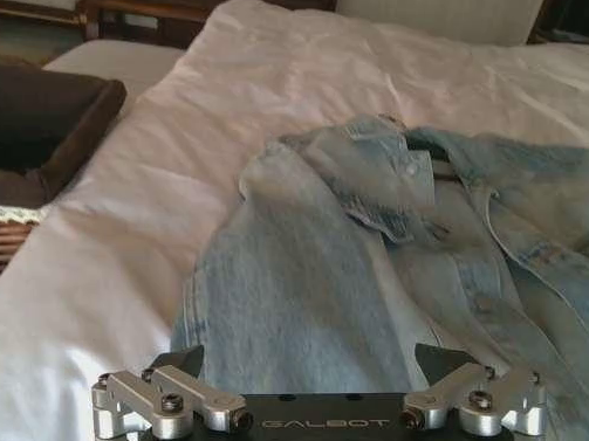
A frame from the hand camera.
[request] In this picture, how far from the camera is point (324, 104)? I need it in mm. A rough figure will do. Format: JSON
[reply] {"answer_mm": 829}
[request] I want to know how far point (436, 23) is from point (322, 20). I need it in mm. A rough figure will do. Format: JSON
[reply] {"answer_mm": 2210}
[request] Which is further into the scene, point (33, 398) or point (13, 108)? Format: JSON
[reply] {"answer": "point (13, 108)"}
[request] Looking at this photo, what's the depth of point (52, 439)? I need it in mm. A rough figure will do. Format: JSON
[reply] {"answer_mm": 264}
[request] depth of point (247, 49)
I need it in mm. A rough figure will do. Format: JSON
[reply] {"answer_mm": 1073}
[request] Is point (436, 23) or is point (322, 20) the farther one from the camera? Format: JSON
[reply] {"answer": "point (436, 23)"}
